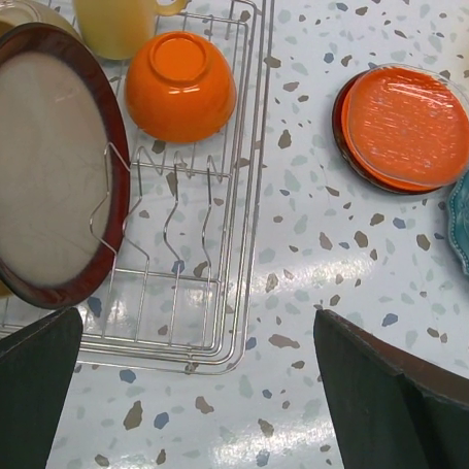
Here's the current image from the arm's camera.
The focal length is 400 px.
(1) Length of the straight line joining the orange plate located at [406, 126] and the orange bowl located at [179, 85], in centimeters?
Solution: It's about 26 centimeters.
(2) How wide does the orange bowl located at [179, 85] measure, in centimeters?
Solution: Just about 11 centimeters.
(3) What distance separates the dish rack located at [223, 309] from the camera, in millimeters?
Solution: That's 397 millimeters.
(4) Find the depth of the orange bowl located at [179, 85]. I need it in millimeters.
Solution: Roughly 370 millimeters.
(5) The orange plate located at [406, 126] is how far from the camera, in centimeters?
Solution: Looks like 45 centimeters.
